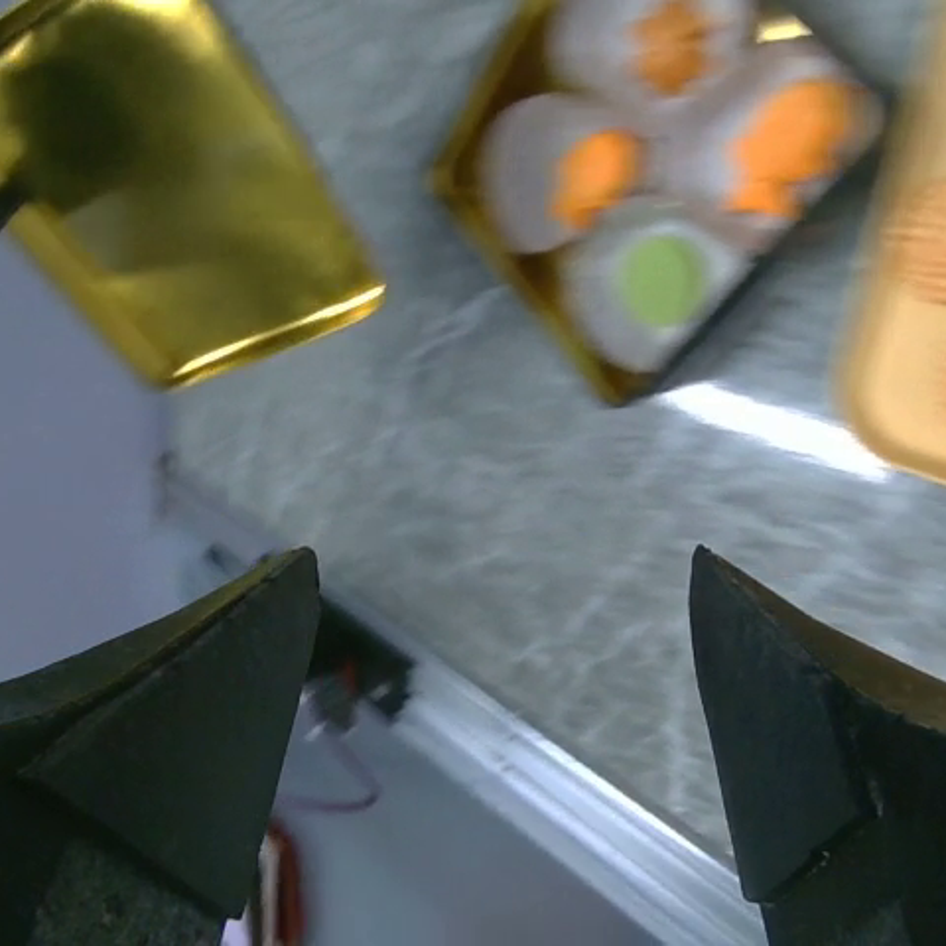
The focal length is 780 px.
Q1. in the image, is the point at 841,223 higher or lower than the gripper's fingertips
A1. Higher.

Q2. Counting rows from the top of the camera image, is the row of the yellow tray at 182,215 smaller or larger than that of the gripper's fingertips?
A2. Smaller.

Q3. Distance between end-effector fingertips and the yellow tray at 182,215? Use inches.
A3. ~12.0 inches.

